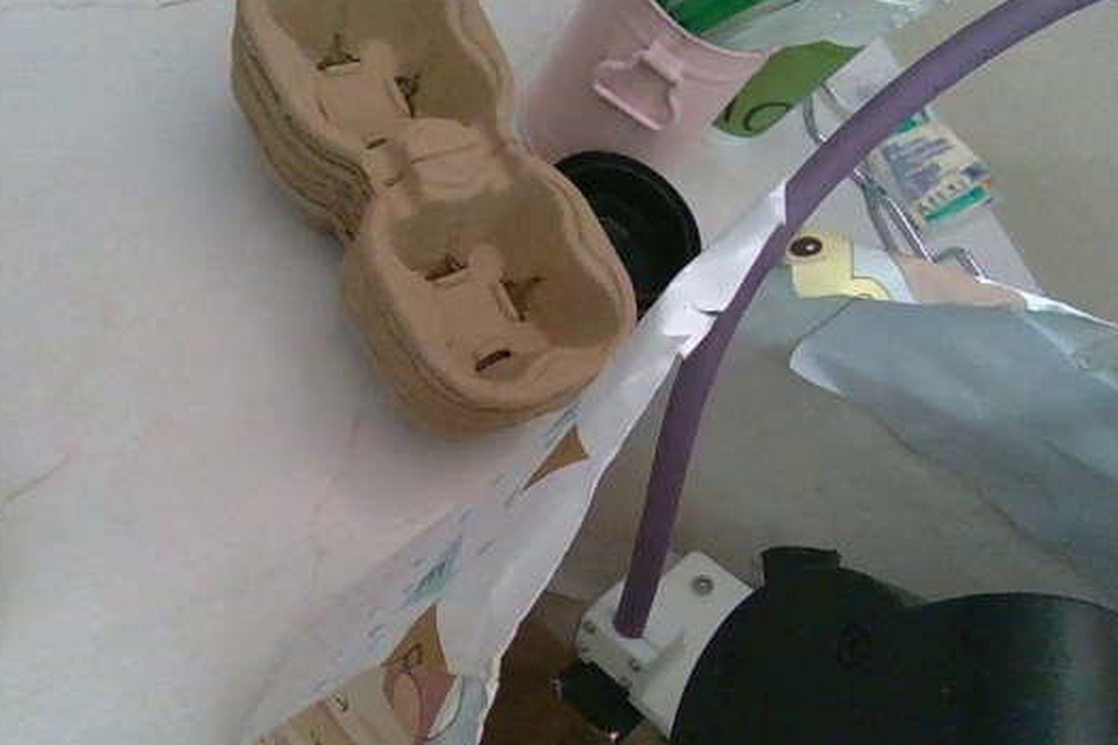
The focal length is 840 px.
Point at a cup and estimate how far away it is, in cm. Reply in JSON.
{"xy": [627, 84], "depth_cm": 39.2}
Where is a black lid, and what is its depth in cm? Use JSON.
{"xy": [646, 216], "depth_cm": 43.3}
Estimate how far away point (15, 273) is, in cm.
34.8
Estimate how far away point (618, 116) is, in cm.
40.8
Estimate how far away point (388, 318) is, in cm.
31.8
